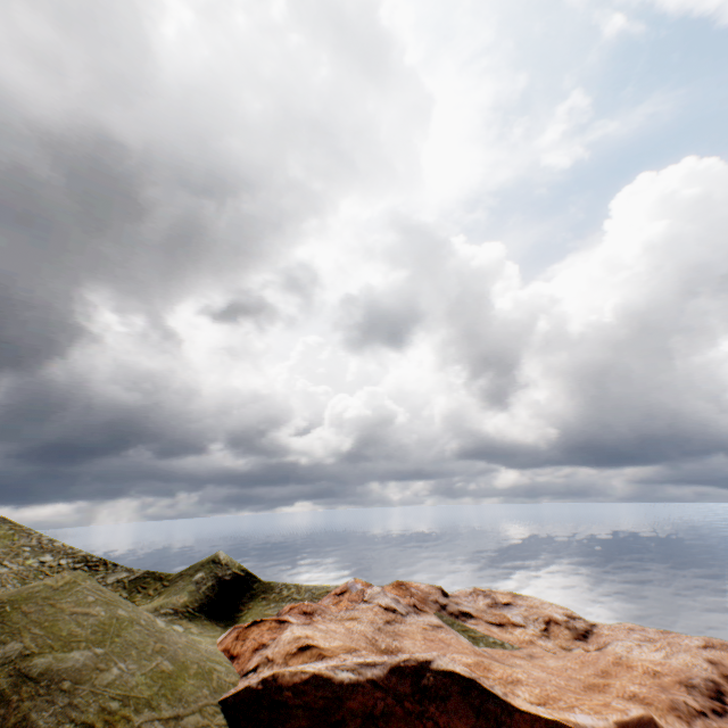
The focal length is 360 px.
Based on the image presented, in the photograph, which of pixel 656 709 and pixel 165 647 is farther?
pixel 656 709

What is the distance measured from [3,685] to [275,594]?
24.3 m

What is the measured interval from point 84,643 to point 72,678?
192 centimetres

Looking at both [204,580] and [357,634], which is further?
[204,580]

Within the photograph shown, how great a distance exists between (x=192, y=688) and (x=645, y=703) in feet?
82.7

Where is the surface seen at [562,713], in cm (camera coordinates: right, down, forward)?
(897, 1581, 1645)

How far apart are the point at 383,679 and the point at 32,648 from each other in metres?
14.2

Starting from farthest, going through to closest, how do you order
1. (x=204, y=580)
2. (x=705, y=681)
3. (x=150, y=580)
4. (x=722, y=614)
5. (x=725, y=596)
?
(x=725, y=596) > (x=722, y=614) > (x=150, y=580) > (x=204, y=580) > (x=705, y=681)

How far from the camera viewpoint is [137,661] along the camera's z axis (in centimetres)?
1523

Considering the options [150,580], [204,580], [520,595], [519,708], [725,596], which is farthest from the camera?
[725,596]

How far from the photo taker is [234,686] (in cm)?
1730

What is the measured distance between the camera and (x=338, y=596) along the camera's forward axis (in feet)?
98.6

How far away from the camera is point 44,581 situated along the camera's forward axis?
1712cm

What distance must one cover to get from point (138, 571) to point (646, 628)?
54525mm

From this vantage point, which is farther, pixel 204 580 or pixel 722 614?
pixel 722 614

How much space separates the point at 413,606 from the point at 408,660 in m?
14.2

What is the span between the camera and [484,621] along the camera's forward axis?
33.4m

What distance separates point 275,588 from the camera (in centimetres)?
3444

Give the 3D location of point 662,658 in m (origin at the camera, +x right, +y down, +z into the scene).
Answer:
(23.97, 23.60, 29.22)

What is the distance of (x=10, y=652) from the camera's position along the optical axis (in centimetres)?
1331

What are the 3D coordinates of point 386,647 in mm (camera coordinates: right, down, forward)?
(1344, 17202, 22062)

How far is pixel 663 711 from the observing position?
20.8 meters

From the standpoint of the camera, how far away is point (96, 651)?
14.7 m
